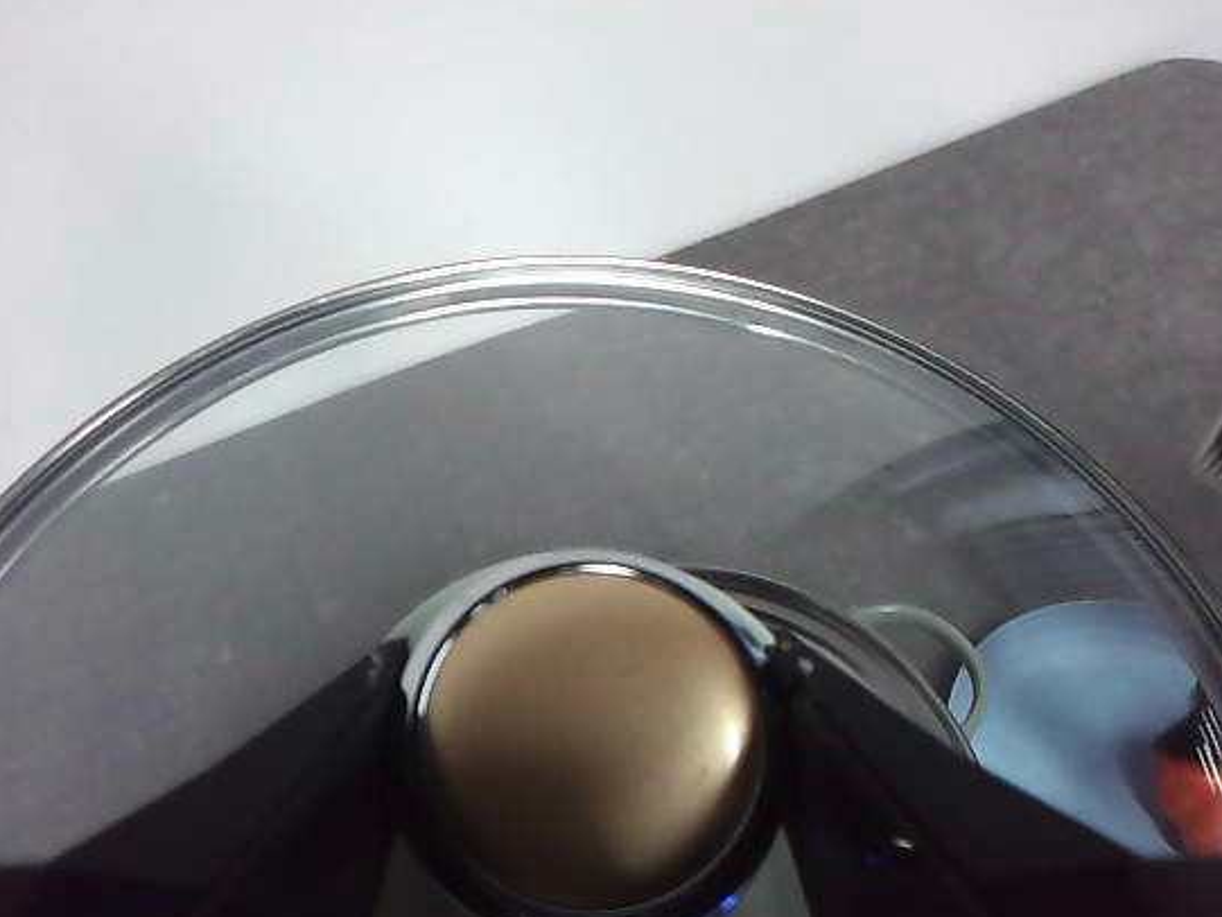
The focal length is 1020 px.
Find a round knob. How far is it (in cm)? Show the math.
Position in the image: (595, 719)
Endpoints: (594, 572), (594, 909)
Size in the image = 909 - 572 = 337 px
Real size ≈ 3.4 cm
Distance from the camera = focal length · real size / size in the image = 1020 · 3.4 / 337 = 10.3 cm
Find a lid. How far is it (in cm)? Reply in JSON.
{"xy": [227, 538], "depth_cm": 70.1}
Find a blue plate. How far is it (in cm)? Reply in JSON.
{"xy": [1092, 680], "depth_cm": 55.9}
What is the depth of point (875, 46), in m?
0.80
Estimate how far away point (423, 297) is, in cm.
22.0
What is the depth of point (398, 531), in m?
0.69
